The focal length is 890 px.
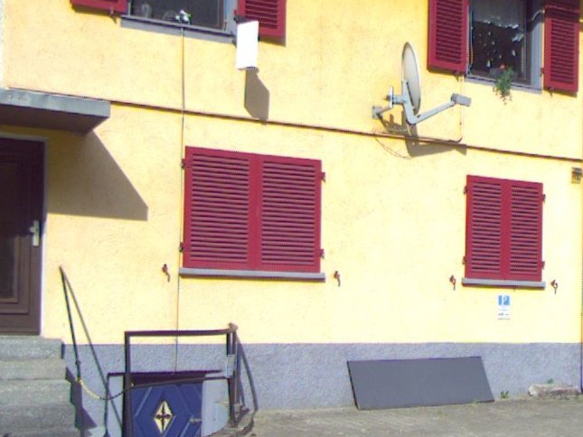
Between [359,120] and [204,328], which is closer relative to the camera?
[204,328]

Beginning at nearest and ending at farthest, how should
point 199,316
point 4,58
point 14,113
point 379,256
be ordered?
point 14,113 → point 4,58 → point 199,316 → point 379,256

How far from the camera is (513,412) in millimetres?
9787

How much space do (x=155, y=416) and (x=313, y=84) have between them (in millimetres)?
4093

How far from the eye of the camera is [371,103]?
10.8 metres

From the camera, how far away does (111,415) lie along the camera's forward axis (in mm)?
9224

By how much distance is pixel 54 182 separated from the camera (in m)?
9.15

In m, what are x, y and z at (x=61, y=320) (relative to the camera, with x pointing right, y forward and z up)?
(-2.30, 9.08, -1.00)

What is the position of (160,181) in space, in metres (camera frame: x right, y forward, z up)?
(-1.38, 9.64, 0.38)

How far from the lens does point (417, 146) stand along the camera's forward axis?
11.0m

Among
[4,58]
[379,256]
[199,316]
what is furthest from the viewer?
[379,256]

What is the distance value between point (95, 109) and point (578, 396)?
679cm

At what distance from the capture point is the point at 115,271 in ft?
30.6

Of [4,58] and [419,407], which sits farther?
[419,407]

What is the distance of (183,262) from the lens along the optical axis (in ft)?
31.6

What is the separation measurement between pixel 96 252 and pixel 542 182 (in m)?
6.02

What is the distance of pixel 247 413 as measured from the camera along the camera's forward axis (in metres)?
9.11

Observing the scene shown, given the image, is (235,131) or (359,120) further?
(359,120)

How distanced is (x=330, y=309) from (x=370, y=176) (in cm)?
162

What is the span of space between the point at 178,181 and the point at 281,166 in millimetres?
1221

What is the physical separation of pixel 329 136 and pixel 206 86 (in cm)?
155

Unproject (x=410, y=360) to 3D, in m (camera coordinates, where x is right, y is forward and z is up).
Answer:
(1.47, 10.75, -1.68)

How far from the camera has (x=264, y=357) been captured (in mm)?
9986
